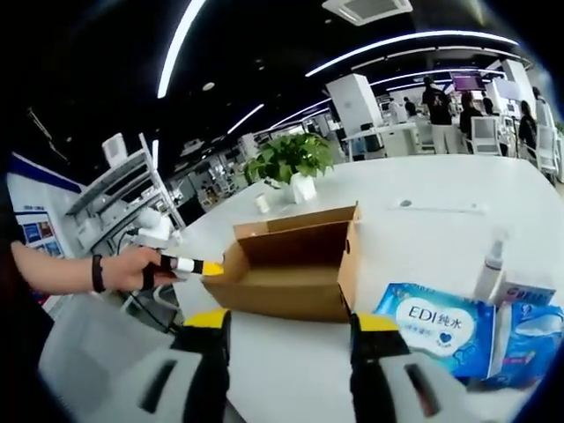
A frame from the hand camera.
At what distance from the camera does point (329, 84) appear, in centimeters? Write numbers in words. four hundred thirty centimetres
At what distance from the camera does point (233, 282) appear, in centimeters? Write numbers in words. forty-two centimetres
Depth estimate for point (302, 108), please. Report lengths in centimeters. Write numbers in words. five hundred twenty-seven centimetres
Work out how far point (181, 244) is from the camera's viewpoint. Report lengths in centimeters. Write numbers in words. one hundred two centimetres
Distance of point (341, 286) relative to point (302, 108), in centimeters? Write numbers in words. six hundred forty-four centimetres
